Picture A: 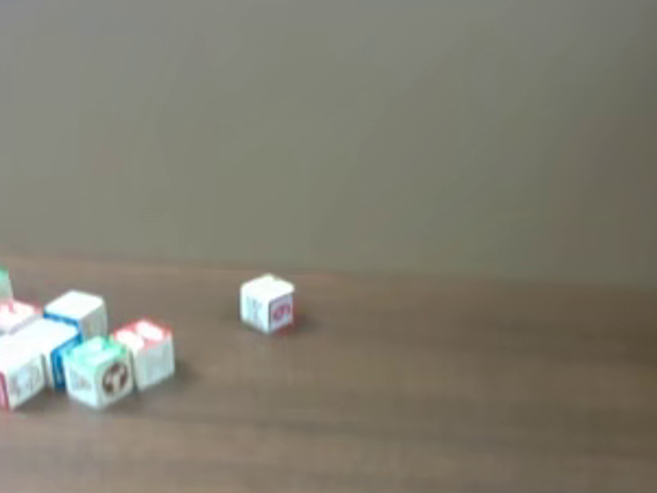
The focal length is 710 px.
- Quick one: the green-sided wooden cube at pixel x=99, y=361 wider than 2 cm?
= yes
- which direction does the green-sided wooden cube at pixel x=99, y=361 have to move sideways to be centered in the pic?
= right
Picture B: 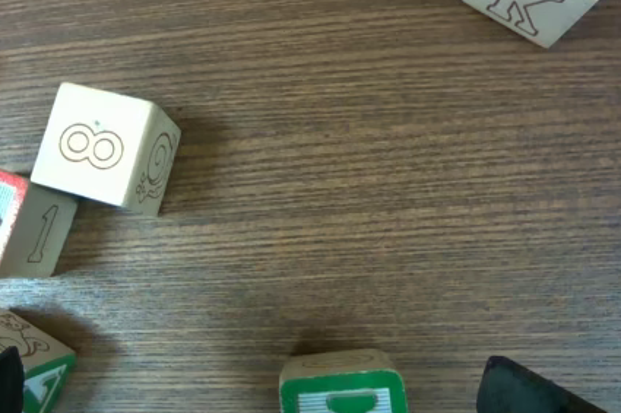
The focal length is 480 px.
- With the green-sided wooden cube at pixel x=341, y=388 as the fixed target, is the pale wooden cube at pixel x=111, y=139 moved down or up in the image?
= down
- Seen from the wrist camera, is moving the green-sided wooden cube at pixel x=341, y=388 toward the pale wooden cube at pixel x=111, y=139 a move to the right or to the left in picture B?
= left
